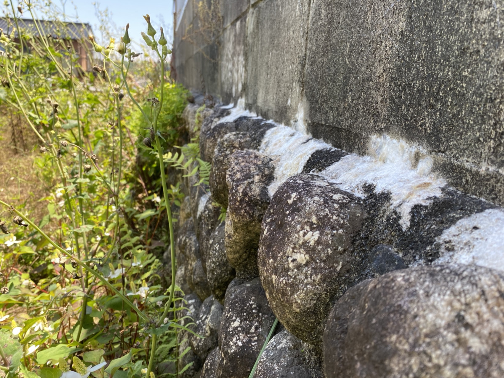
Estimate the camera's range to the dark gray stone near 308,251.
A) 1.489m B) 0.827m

B

